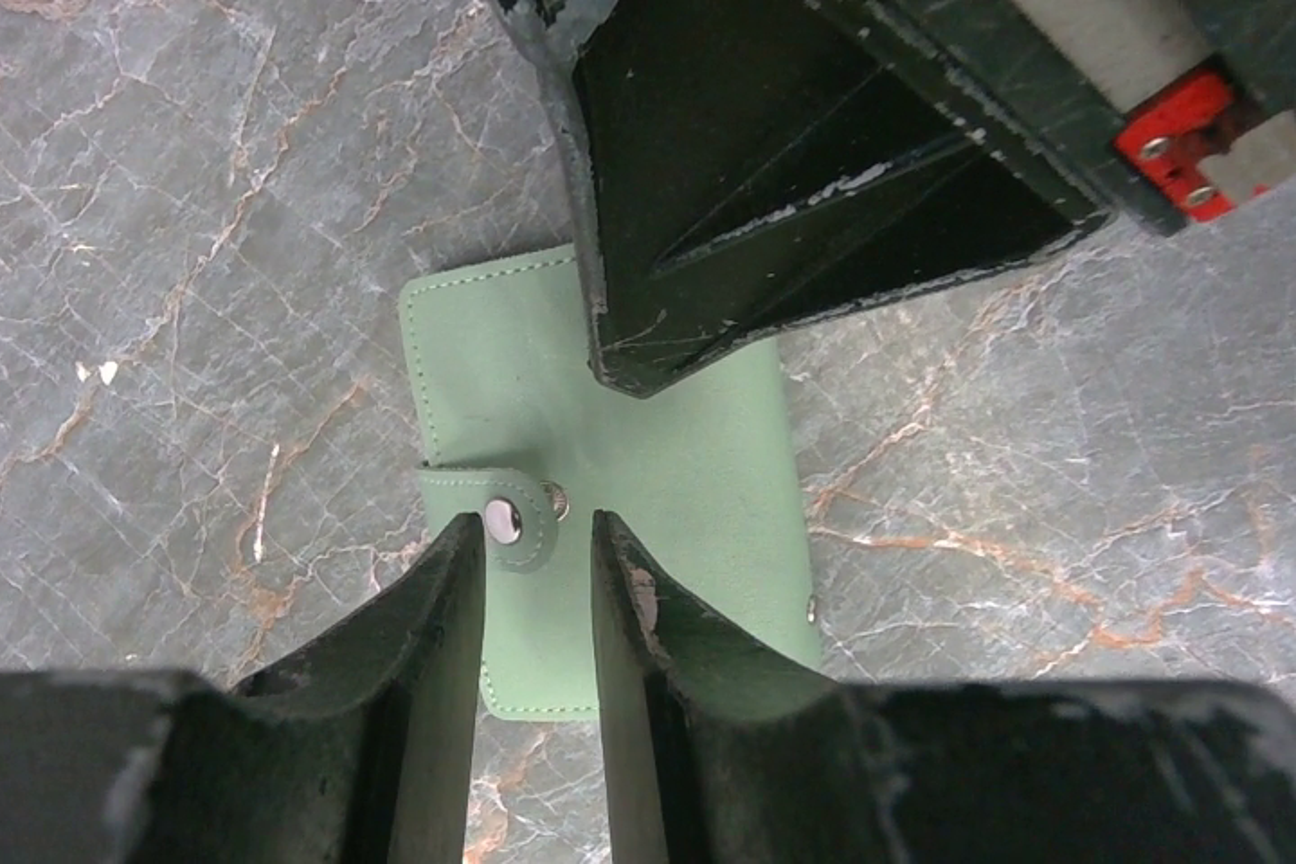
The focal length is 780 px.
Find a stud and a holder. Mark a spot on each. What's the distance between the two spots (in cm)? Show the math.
Stud: pixel (557, 506), depth ≈ 17.1 cm
Holder: pixel (672, 488), depth ≈ 16.9 cm
Difference in the image plane ≈ 2.5 cm
Depth difference = 17.1 - 16.9 = 0.2 cm
Distance = √(difference in the image plane² + depth difference²) = √(2.5² + 0.2²) = 2.5 cm
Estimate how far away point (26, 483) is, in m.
0.213
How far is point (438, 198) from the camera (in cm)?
17.6
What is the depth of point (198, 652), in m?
0.217
